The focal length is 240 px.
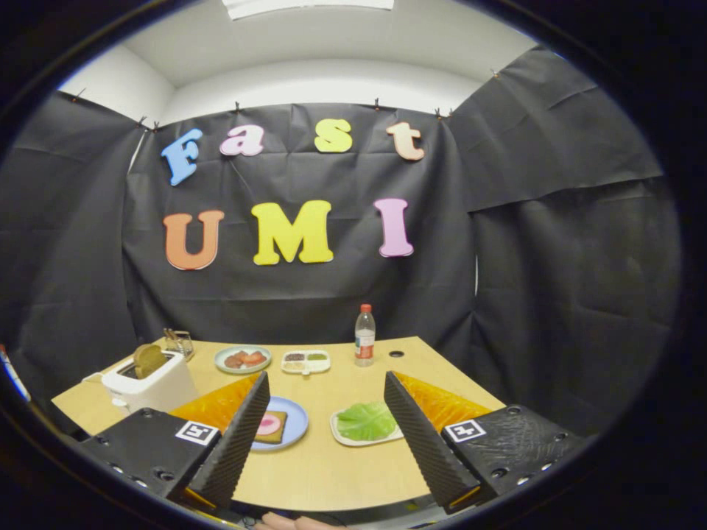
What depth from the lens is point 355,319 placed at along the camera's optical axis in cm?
107.5

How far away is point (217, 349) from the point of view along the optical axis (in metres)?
0.78

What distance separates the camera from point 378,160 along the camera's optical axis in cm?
109.8

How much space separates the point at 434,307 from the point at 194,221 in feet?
4.23

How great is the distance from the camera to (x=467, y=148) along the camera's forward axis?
1.05 metres

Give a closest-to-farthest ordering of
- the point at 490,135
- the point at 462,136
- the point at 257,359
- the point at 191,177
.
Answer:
the point at 257,359, the point at 490,135, the point at 191,177, the point at 462,136

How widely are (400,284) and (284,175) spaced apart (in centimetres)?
81.9

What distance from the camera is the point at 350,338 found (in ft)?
3.50

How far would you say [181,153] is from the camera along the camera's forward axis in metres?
0.92

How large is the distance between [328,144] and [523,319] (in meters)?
1.33

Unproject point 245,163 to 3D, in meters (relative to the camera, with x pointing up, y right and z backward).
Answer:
(0.596, -0.528, -0.999)

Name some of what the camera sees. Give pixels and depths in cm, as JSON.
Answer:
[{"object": "white tray", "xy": [336, 434], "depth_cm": 35.8}, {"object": "toaster", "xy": [154, 386], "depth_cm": 24.5}]

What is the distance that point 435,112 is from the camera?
1.16m

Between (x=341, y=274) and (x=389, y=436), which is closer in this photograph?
(x=389, y=436)

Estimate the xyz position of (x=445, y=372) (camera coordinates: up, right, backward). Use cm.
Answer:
(-38.0, 29.8, -63.2)

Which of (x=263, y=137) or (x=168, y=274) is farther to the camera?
(x=263, y=137)

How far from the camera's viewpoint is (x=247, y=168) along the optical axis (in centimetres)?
100.2

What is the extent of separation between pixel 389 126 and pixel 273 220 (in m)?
0.89
